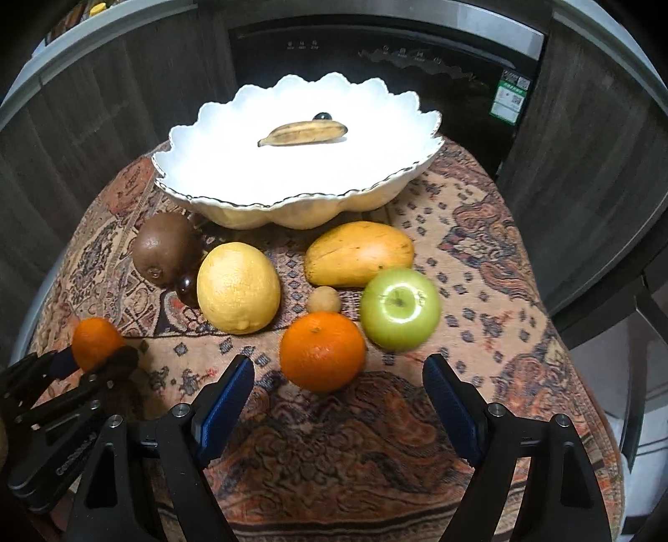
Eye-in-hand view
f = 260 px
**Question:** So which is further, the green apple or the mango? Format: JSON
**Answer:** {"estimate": "mango"}

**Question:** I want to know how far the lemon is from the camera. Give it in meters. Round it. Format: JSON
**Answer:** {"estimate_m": 0.14}

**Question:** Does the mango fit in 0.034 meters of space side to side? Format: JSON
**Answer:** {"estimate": false}

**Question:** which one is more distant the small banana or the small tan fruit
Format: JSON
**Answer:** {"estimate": "small banana"}

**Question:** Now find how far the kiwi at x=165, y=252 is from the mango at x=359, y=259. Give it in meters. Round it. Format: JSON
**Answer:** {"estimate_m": 0.14}

